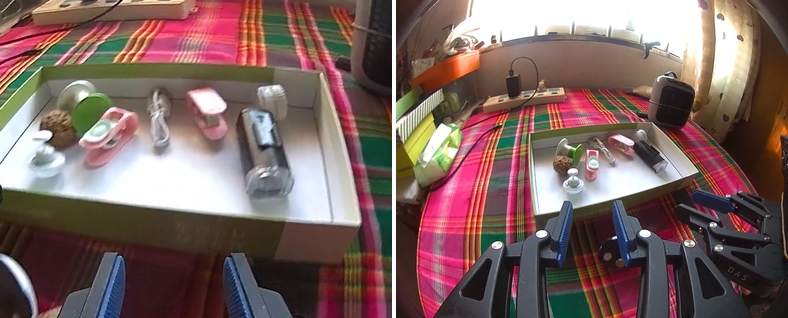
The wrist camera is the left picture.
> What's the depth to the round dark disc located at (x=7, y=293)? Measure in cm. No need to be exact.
14 centimetres
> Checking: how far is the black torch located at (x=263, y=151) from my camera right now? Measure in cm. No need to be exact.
20 centimetres
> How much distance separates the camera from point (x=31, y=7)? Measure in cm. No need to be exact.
59 centimetres
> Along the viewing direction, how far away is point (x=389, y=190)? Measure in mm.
206 millimetres
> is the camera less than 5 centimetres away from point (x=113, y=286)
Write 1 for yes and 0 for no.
0
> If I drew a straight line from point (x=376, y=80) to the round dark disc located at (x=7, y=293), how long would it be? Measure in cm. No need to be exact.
32 centimetres
